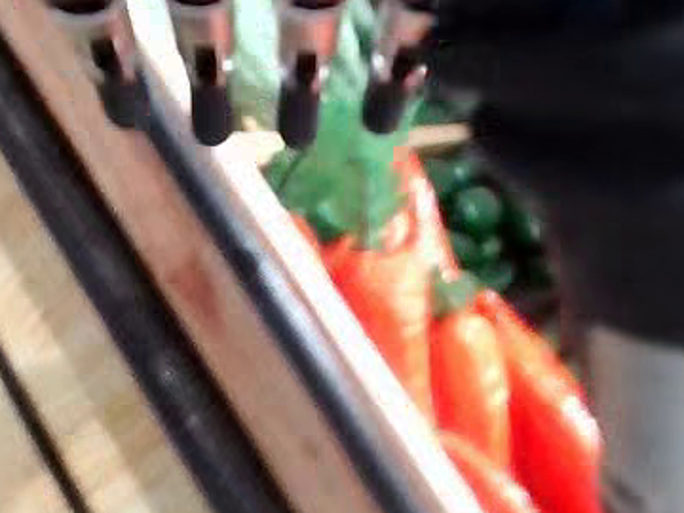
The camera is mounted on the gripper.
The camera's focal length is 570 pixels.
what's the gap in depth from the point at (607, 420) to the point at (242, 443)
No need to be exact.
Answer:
Roughly 12 cm.
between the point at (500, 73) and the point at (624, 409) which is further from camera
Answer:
It would be the point at (624, 409).
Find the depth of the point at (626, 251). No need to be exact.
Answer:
Around 6 cm.
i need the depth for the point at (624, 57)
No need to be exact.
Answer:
Its depth is about 5 cm.
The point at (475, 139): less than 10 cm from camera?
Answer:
yep
